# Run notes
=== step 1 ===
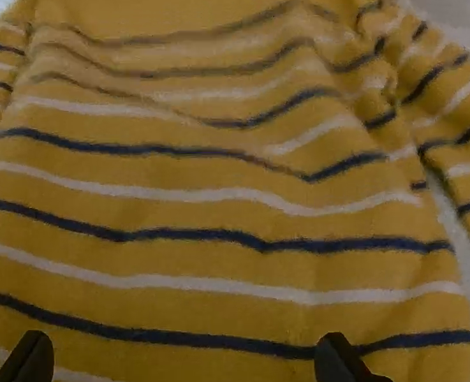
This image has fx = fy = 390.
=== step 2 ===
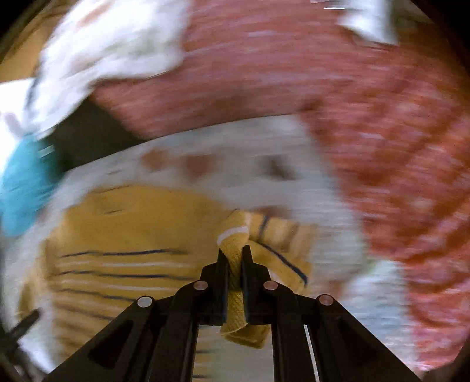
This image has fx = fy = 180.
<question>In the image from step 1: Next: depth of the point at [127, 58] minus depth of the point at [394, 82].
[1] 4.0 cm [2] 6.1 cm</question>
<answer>1</answer>
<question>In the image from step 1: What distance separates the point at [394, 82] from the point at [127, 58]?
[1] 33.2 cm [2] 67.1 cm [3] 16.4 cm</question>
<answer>3</answer>
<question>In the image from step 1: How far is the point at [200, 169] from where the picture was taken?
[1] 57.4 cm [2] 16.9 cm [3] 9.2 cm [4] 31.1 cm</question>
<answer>2</answer>
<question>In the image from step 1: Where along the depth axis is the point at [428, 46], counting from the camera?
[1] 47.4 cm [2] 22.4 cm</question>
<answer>2</answer>
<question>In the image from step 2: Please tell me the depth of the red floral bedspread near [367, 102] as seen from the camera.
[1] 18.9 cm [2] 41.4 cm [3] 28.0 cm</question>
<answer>3</answer>
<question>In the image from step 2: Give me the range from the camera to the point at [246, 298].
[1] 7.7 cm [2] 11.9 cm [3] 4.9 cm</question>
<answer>1</answer>
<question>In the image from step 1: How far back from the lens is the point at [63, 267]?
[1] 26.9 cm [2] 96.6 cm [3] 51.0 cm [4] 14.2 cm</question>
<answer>4</answer>
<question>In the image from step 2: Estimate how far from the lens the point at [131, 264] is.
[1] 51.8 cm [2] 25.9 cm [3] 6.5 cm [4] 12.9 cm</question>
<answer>2</answer>
